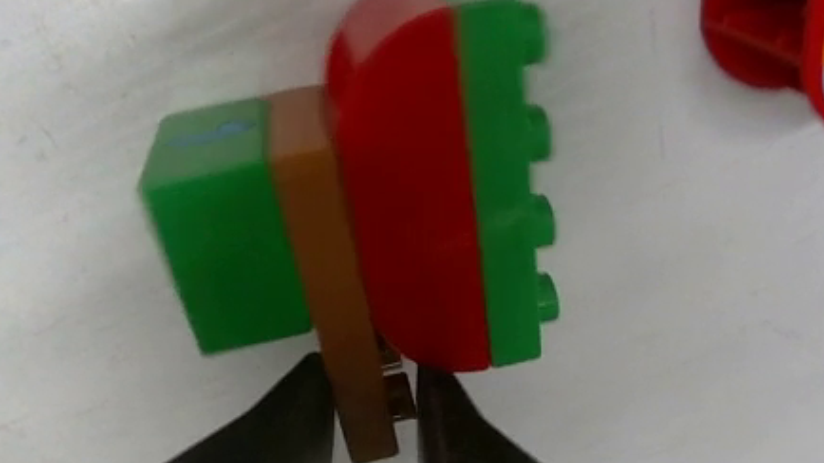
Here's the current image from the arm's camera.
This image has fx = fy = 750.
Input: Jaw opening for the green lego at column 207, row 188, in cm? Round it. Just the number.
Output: 2
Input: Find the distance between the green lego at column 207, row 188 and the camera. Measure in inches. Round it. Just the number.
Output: 4
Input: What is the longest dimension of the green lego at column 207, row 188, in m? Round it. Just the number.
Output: 0.04
